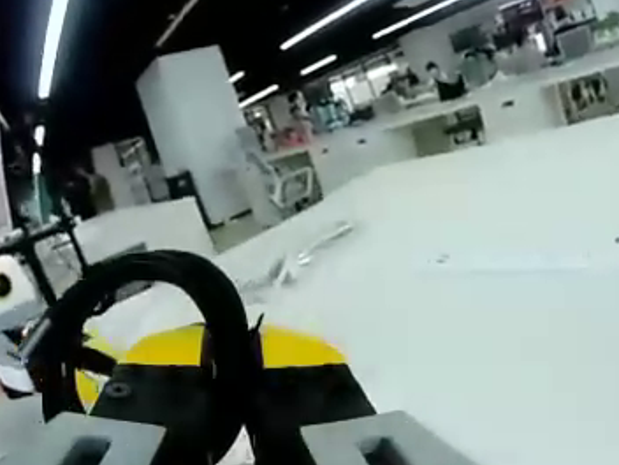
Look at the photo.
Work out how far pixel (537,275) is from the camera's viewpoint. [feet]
1.0
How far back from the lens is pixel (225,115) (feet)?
13.6
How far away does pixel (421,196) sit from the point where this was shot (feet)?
2.2
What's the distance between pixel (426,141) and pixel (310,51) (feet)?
9.5
